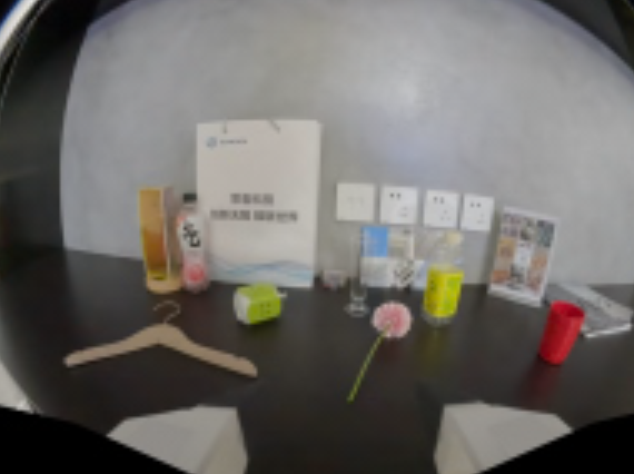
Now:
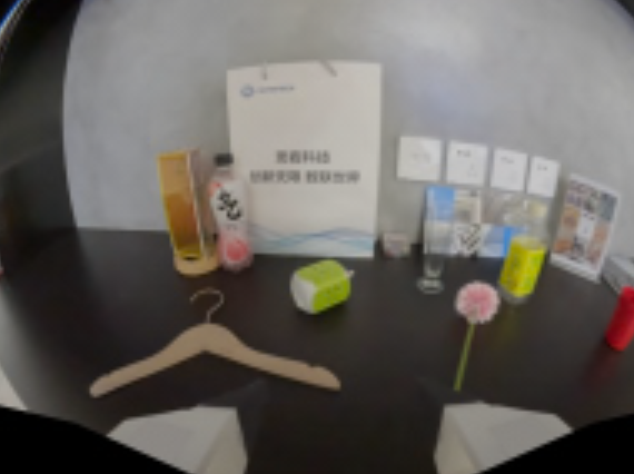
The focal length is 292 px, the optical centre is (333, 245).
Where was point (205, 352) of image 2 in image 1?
[158, 344]
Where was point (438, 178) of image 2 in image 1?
[372, 219]
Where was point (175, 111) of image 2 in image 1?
[156, 154]
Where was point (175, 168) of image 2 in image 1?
[151, 201]
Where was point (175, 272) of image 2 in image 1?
[145, 289]
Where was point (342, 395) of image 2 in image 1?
[258, 382]
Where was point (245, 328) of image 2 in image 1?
[193, 331]
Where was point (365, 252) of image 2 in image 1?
[304, 282]
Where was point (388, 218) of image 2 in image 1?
[329, 256]
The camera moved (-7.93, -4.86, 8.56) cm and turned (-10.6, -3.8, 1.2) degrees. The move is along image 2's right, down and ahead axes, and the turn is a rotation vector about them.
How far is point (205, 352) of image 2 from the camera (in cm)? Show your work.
In image 1: (158, 344)
Lens distortion: too large to triangulate
Depth ≈ 32.5 cm
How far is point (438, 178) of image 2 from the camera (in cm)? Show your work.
In image 1: (372, 219)
Lens distortion: too large to triangulate
Depth ≈ 55.0 cm
